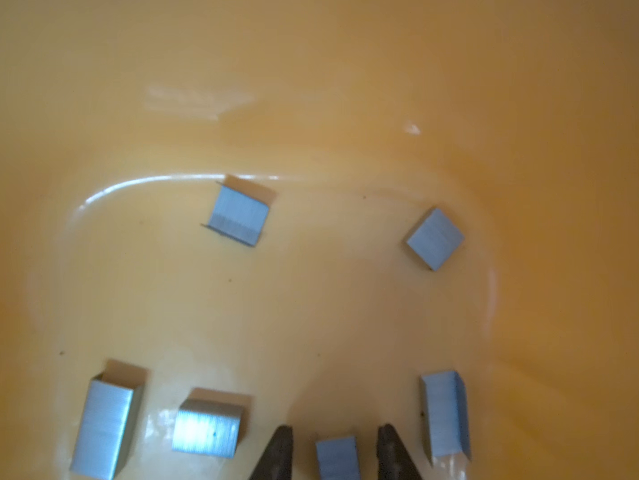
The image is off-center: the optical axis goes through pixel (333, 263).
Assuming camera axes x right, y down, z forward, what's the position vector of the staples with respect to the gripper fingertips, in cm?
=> (-2.7, -6.6, -0.4)
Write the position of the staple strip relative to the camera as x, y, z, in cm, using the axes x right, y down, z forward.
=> (0.3, 6.1, 9.5)
